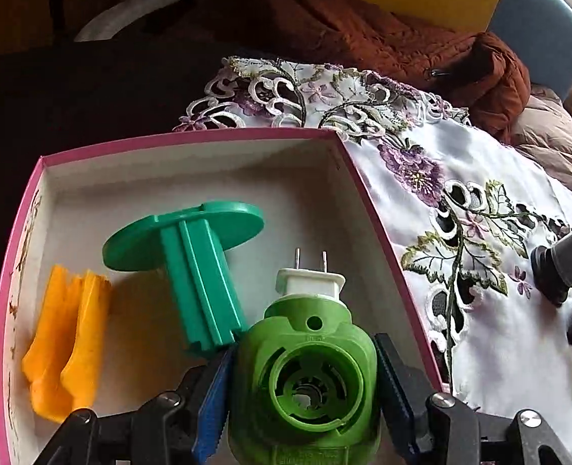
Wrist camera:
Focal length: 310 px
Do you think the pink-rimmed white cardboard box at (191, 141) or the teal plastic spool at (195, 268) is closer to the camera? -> the teal plastic spool
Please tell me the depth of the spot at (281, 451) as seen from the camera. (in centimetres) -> 7.3 centimetres
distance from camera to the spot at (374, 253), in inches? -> 5.9 inches
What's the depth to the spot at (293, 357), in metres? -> 0.083 metres
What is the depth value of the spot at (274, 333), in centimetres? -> 9.2 centimetres
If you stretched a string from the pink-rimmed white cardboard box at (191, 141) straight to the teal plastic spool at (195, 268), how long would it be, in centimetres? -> 8.8 centimetres
